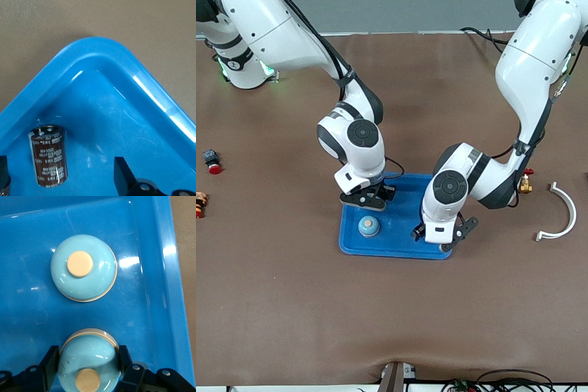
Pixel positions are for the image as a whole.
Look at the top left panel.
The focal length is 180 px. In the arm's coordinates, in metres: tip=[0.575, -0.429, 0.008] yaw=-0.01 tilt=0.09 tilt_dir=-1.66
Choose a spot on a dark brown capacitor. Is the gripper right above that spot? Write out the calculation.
Dark brown capacitor: pixel (48, 157)
Spot straight below the gripper: (60, 166)
Error right in the image ≈ -0.009 m
Error up in the image ≈ 0.018 m
Image right, in the arm's axes = (cos(yaw), sin(yaw)) = (cos(-0.01), sin(-0.01)) = (1.000, -0.010)
Image up, in the arm's axes = (-sin(yaw), cos(yaw)) = (0.010, 1.000)
Move = error right × image right + error up × image up = -0.009 × (1.000, -0.010) + 0.018 × (0.010, 1.000) = (-0.009, 0.018) m
Target = tip + move = (0.575, -0.429) + (-0.009, 0.018) = (0.566, -0.411) m
Length of the move = √((-0.009)² + 0.018²) = 0.02012 m
Lined up (within 0.02 m)? 0.02012 ≥ 0.02, so no
